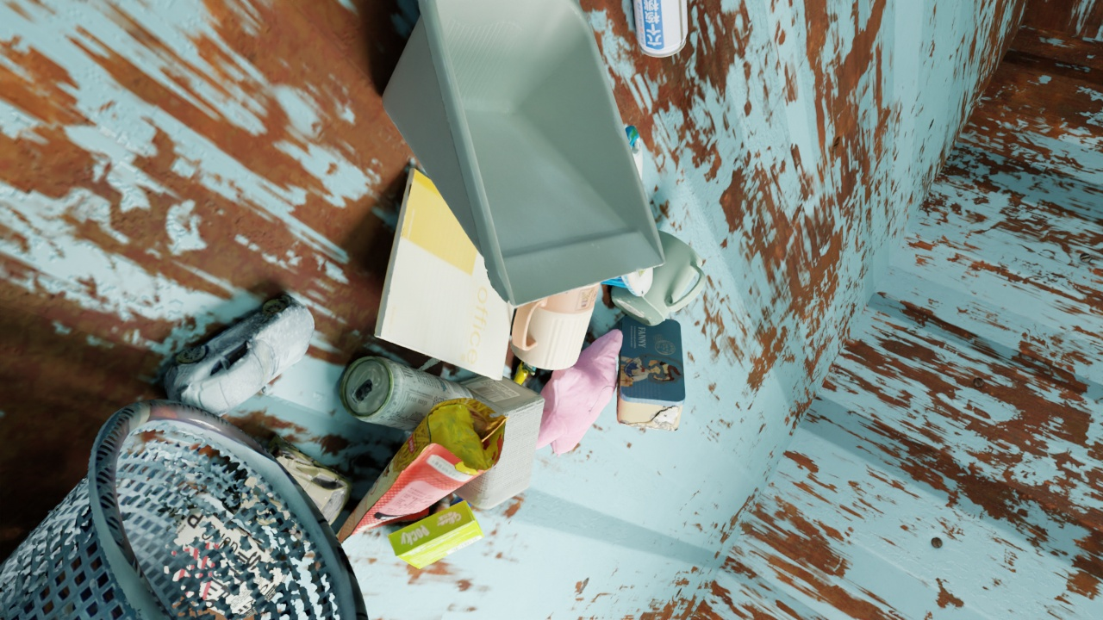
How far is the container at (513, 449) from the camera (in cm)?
86.0
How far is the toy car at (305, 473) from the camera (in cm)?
68.3
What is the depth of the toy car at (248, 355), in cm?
57.8
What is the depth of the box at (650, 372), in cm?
107.5
